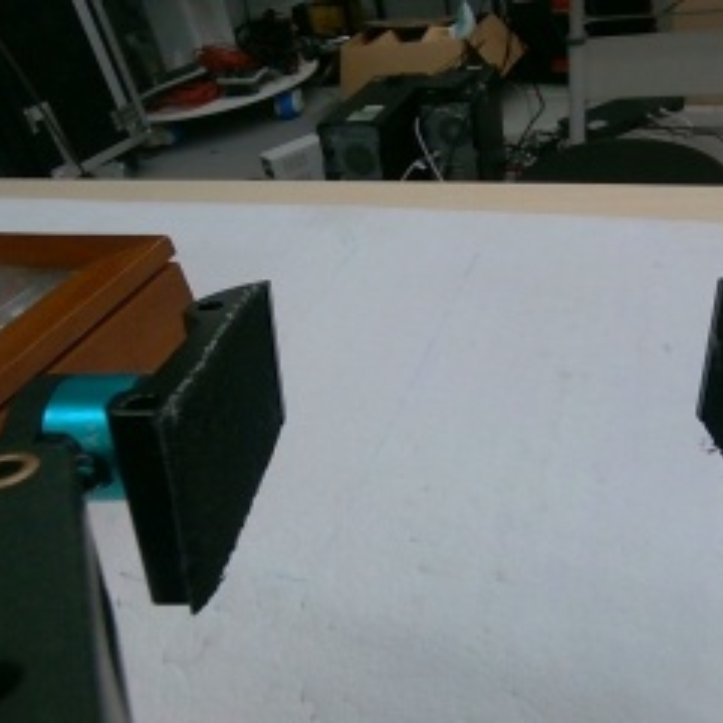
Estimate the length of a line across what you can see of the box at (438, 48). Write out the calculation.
Real size: about 68.0 cm
Edge pixels: (340, 62), (516, 38)
Size in the image = sqrt((516 - 340)^2 + (62 - 38)^2) = 178 px
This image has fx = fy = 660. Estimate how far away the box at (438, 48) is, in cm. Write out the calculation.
Distance from the camera = focal length * real size / size in the image = 660 * 68.0 / 178 = 252.1 cm
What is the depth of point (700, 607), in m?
0.18
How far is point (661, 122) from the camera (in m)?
2.27
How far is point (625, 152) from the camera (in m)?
1.00
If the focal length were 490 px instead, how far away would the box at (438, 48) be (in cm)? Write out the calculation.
Distance from the camera = focal length * real size / size in the image = 490 * 68.0 / 178 = 187.2 cm
